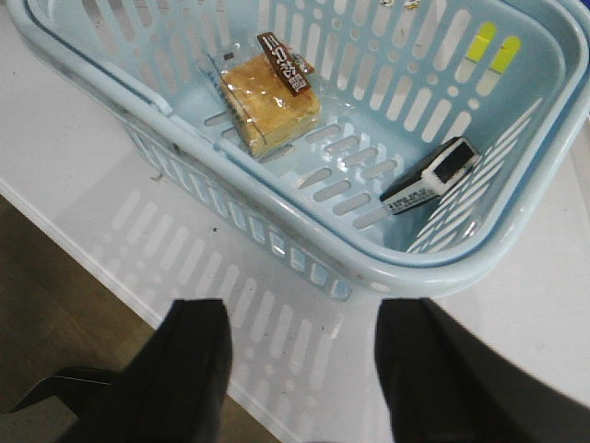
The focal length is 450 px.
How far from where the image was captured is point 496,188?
0.229 metres

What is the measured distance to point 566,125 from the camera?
24.0cm

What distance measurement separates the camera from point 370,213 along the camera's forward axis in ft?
1.344

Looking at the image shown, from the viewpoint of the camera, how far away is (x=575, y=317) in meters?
0.388

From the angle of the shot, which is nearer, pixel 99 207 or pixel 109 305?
pixel 99 207

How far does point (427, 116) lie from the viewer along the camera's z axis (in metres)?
0.399

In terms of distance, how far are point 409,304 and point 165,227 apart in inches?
12.88

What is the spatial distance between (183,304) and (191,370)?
0.98 inches

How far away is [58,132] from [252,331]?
0.267 m

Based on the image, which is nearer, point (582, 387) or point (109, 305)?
point (582, 387)

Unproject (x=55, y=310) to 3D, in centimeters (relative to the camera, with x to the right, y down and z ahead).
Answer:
(-59.7, 25.2, 115.8)

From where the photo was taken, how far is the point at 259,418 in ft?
1.126

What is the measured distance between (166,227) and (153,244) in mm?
18

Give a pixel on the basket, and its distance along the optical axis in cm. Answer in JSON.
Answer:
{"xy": [304, 240], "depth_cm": 21.0}

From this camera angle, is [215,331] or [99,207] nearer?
[215,331]

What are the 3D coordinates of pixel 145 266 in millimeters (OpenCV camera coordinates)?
(-125, 47, 387)

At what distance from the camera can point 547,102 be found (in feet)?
0.869

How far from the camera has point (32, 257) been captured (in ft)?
3.983
